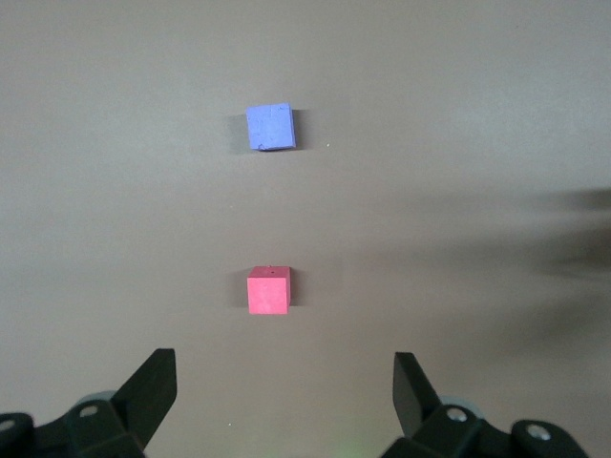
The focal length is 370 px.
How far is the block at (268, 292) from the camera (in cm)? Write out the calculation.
Actual span ≈ 7.5 cm
Edges: (268, 266), (268, 313)
Apparent span = 313 − 266 = 47 px
Distance from the camera = focal length × actual span ÷ apparent span = 370 × 7.5 ÷ 47 = 59.0 cm
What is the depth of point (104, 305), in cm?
64.3
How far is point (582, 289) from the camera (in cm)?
60.6
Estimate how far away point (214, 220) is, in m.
0.61
